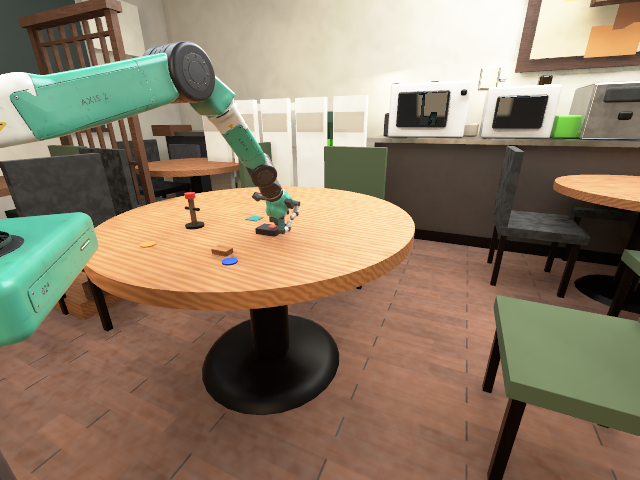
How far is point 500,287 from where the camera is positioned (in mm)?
2169

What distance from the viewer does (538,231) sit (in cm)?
194.3

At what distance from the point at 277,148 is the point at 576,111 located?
8.404 ft

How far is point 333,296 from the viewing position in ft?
6.80

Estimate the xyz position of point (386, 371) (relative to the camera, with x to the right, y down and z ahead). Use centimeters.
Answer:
(31.5, 62.4, 145.0)

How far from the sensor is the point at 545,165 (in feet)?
8.06

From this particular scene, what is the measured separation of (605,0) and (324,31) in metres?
2.62

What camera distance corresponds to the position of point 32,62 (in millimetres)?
3174

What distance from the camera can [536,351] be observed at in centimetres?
93.1

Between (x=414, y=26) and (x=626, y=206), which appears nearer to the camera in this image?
(x=626, y=206)

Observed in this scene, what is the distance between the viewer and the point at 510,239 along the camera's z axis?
2.74 metres

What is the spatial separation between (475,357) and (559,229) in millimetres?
1092

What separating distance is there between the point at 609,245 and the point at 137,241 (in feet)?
10.73

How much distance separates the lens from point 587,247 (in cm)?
252.4

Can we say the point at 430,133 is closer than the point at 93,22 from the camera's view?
Yes

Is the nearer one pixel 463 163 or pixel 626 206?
pixel 626 206

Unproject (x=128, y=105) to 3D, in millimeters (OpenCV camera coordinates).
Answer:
(-298, -209, 476)

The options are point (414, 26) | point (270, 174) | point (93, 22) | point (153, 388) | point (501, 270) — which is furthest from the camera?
point (93, 22)

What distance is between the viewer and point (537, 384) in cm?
81.5

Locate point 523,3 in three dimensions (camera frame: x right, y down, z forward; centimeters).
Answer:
(191.9, -223.1, 288.3)

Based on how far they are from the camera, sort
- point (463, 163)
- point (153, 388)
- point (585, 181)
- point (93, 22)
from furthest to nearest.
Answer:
1. point (93, 22)
2. point (463, 163)
3. point (585, 181)
4. point (153, 388)

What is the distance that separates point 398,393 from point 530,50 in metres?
3.40

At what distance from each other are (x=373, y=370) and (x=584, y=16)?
3543 millimetres
